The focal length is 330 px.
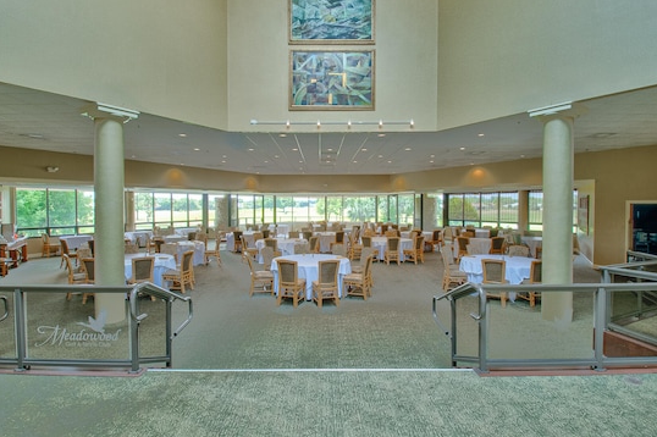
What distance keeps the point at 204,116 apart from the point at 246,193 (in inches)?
479

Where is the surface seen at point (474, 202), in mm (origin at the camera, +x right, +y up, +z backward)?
(7722, 892, -17424)

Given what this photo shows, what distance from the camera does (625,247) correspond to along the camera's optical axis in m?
9.80

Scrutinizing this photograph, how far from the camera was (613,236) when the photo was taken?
1020 centimetres

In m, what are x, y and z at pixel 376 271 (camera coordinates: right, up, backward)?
(1.51, -1.64, -10.39)

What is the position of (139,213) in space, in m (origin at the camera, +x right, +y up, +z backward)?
(-9.43, 0.30, -16.96)

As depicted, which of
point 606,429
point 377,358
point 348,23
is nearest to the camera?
point 606,429

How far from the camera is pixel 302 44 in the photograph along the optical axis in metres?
7.17

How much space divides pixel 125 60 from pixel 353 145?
18.5 feet

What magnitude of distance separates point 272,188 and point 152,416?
16644 millimetres

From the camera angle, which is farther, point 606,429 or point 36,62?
point 36,62

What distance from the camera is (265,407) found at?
2.73 m

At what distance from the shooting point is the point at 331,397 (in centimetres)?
285

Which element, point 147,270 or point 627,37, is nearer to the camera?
point 627,37

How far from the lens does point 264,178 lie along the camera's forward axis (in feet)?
62.0

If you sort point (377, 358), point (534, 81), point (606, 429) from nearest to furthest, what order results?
point (606, 429) < point (377, 358) < point (534, 81)

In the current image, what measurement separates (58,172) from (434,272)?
12.4 meters

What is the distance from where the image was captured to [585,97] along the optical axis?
497 centimetres

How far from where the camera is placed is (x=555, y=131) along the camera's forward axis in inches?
221

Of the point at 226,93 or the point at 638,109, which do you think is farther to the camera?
the point at 226,93

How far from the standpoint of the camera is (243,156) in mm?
11794

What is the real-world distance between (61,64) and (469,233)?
13052 millimetres

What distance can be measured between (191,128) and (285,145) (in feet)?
9.27
